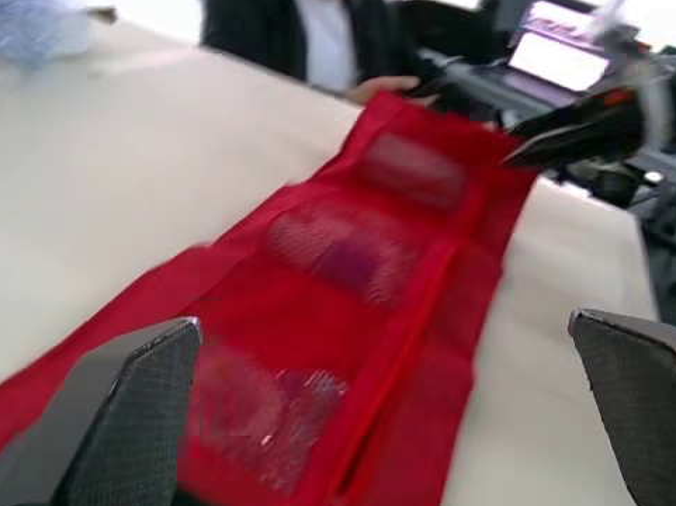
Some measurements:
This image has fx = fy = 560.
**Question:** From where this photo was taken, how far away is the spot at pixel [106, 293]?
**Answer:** about 0.274 metres

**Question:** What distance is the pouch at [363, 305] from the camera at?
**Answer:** about 0.318 metres

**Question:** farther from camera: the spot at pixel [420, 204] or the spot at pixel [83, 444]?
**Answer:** the spot at pixel [420, 204]

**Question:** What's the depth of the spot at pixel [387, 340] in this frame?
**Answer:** about 0.293 metres

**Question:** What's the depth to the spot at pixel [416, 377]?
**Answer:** about 0.279 metres

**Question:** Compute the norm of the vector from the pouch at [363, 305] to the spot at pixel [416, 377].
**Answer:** about 0.057 metres

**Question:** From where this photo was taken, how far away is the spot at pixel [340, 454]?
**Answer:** about 0.224 metres

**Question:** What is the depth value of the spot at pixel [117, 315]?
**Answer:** about 0.257 metres

